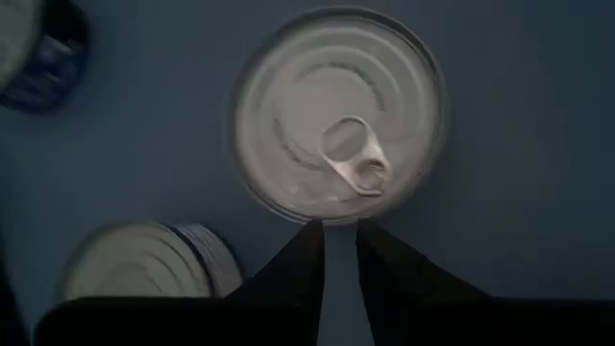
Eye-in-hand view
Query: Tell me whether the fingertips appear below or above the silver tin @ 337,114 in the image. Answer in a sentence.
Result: The fingertips appear below the silver tin @ 337,114 in the image.
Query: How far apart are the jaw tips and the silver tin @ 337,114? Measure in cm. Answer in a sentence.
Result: I estimate 4.1 cm.
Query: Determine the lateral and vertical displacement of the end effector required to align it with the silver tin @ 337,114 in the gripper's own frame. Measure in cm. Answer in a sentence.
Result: It's 0.1 cm to the left and 3.6 cm up.
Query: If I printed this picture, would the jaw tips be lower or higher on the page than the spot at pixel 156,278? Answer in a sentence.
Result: The jaw tips are higher in the picture.
